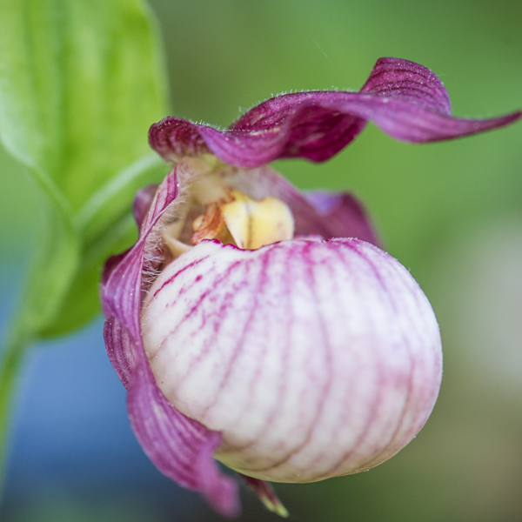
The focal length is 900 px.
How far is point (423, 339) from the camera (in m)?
0.11
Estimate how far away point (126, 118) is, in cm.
16.9
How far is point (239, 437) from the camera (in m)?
0.11
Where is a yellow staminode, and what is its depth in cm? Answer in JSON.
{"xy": [257, 221], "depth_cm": 13.4}
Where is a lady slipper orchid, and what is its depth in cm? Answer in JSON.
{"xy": [276, 298], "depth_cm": 10.7}
